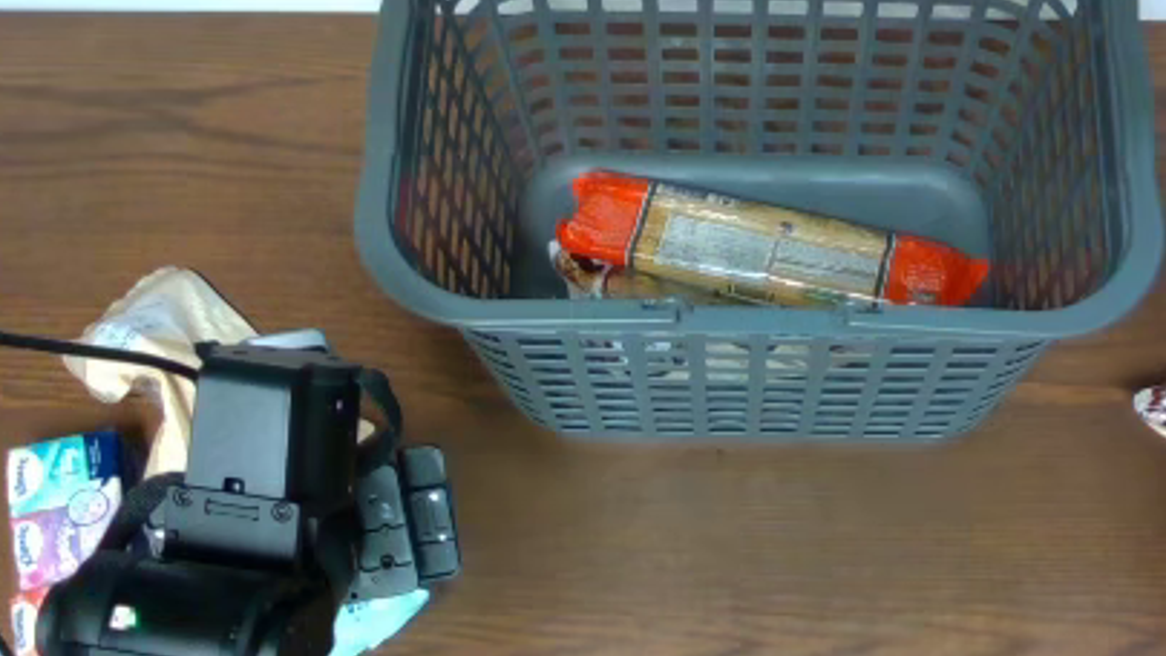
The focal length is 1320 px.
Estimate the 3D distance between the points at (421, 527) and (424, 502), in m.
0.01
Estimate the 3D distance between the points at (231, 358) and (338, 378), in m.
0.04
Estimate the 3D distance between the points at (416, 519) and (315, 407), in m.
0.15
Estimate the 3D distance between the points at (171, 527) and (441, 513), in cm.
16.8
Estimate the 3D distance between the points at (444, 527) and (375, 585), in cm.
4.4
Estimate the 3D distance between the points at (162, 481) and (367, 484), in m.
0.10
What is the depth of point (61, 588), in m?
0.46
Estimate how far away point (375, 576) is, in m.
0.63
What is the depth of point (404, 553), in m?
0.63
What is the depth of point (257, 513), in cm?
49.2
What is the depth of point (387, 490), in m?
0.62
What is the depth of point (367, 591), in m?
0.63
